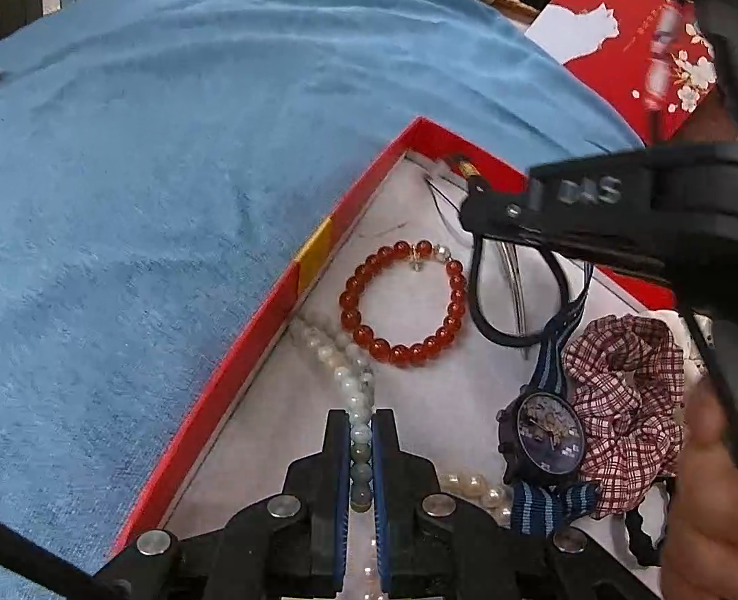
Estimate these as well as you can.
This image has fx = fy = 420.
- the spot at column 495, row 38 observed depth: 0.41 meters
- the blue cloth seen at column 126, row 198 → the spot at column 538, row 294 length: 0.20 meters
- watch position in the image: column 548, row 433
